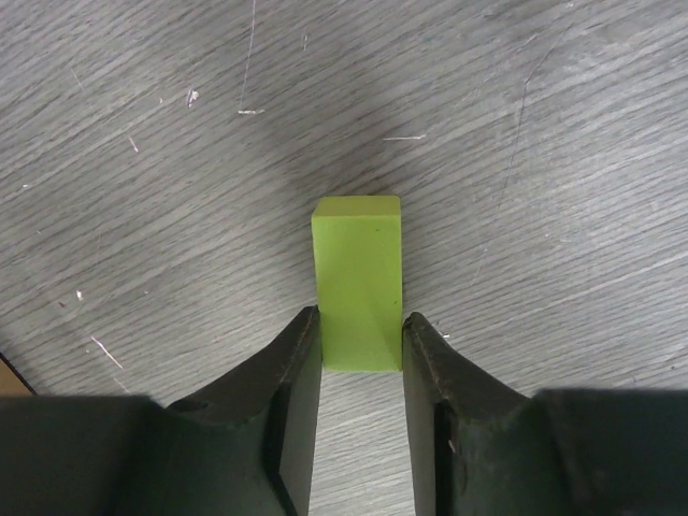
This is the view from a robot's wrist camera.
(1) Pixel [657, 426] closer than 2 centimetres to the lens? Answer yes or no.
Solution: No.
(2) Pixel [196, 262] closer than 30 centimetres to the lens? Answer yes or no.
Solution: Yes.
(3) Pixel [686, 302] closer than 9 centimetres to the lens? Answer yes or no.
Solution: No.
(4) Pixel [558, 249] closer than 20 centimetres to the lens? Answer yes or no.
Solution: Yes.
(5) Pixel [598, 385] closer than 40 centimetres to the lens? Answer yes or no.
Solution: Yes.
